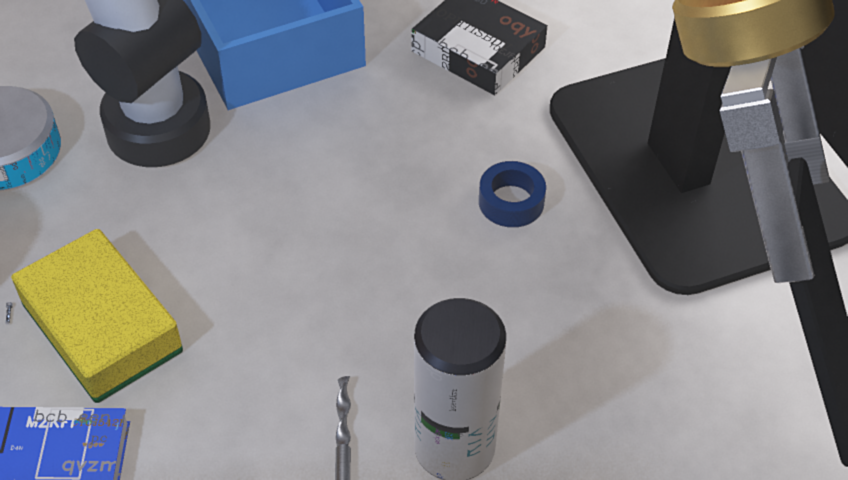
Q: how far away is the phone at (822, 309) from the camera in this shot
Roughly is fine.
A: ~0.63 meters
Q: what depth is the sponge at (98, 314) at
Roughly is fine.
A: ~0.85 meters
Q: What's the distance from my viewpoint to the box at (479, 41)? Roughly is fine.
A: ~1.03 meters
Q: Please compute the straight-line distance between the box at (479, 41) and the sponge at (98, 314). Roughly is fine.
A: ~0.38 meters
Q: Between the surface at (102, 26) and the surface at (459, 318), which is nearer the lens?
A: the surface at (459, 318)
